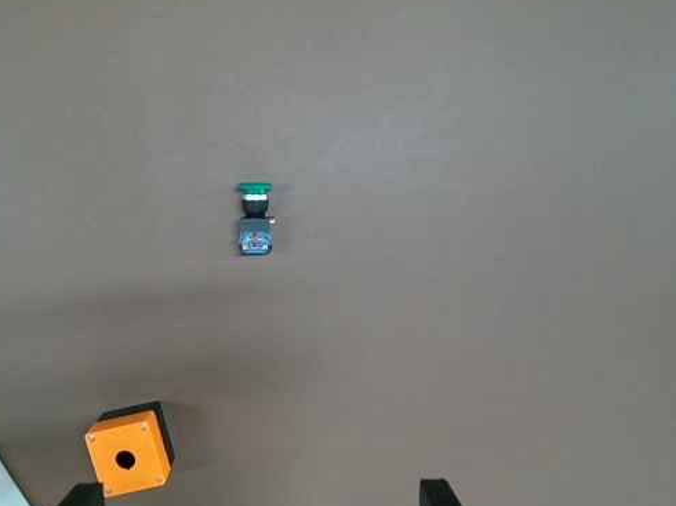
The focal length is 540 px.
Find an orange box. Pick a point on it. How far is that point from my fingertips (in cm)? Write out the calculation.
Where the fingertips would meet: pixel (263, 490), depth ~ 16.4 cm
Orange box: pixel (127, 441), depth ~ 58.6 cm
Forward = object depth - fingertip depth = 58.6 - 16.4 = 42.2 cm
Right of the fingertips ~ -17.7 cm
Down from the fingertips ~ 10.1 cm
Straight-line distance = sqrt(forward**2 + right**2 + down**2) = sqrt(42.2**2 + (-17.7)**2 + 10.1**2) = 46.9 cm
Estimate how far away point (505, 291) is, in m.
0.633
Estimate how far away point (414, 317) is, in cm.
63.4
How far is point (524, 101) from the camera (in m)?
0.593
